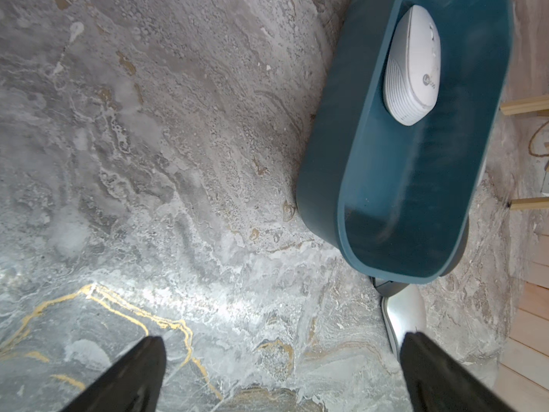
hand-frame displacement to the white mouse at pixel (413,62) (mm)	right 108, up 84 and forward 174
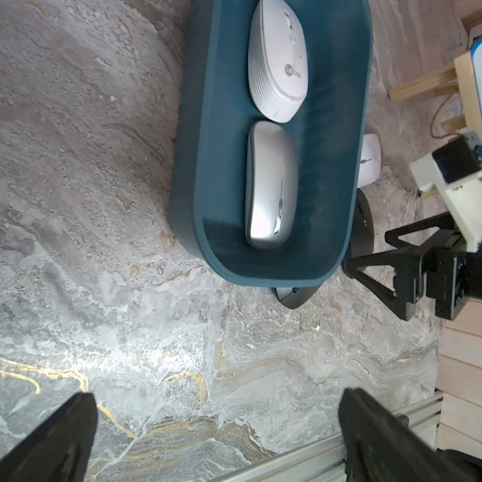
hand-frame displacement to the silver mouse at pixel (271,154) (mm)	right 47, up 49 and forward 180
